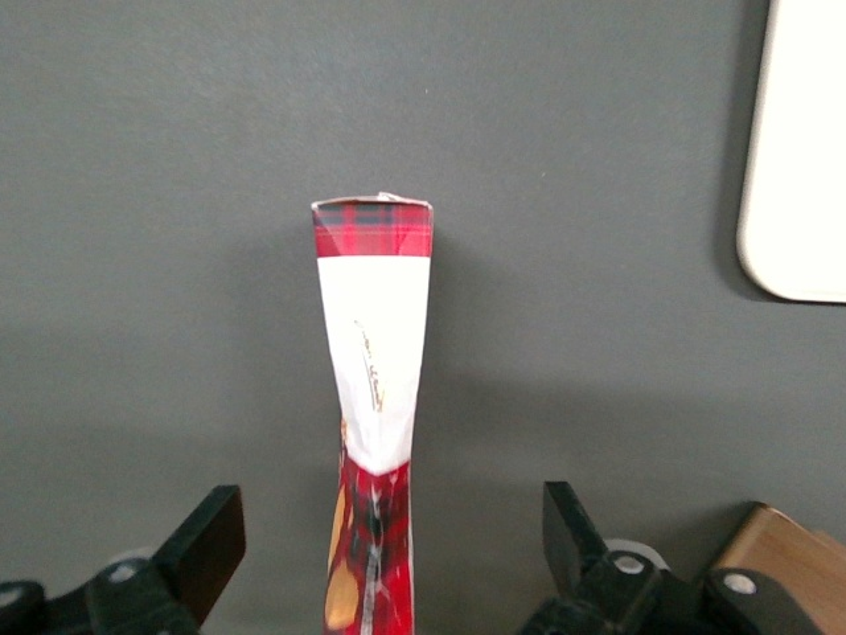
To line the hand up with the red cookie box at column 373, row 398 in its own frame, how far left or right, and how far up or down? 0.005 m to the left and 0.027 m up
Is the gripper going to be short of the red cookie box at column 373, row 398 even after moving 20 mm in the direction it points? Nope
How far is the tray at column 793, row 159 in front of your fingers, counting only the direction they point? 0.119 m
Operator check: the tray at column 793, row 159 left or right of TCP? Right
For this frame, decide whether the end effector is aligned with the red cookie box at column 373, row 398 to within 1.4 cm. Nope
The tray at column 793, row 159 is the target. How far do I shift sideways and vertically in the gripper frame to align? 0.202 m to the right and 0.119 m up
